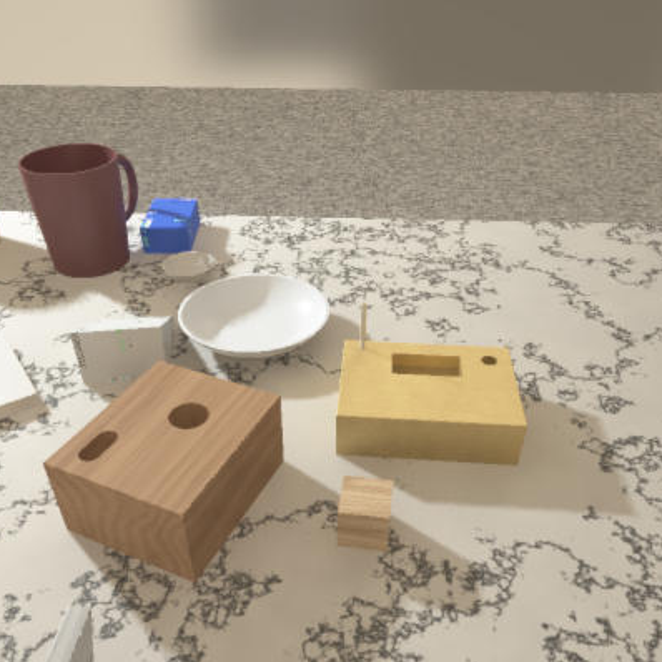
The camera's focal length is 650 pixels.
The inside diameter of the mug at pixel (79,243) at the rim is 8.5 cm.
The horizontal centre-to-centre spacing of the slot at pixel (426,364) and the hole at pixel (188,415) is 17.6 cm.
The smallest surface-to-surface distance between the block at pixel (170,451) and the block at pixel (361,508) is 5.4 cm.
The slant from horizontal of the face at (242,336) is 0°.
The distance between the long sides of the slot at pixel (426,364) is 2.6 cm.
